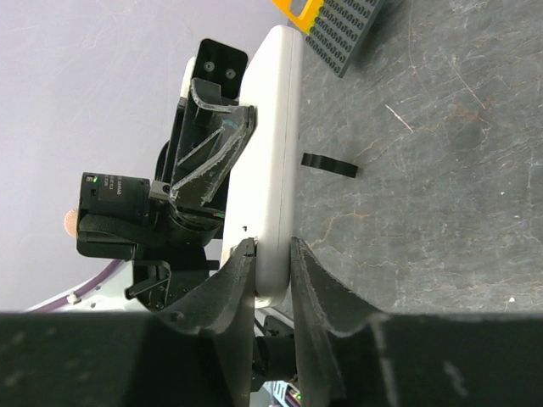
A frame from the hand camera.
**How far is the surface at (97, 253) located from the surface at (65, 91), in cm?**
Approximately 47.3 cm

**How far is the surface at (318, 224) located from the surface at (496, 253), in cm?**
Approximately 27.7 cm

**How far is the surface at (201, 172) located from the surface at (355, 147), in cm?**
Approximately 37.3 cm

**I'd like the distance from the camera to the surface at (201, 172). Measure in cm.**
Approximately 19.9 cm

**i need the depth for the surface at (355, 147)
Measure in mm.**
Approximately 530 mm

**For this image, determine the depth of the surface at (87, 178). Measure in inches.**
Approximately 11.3 in

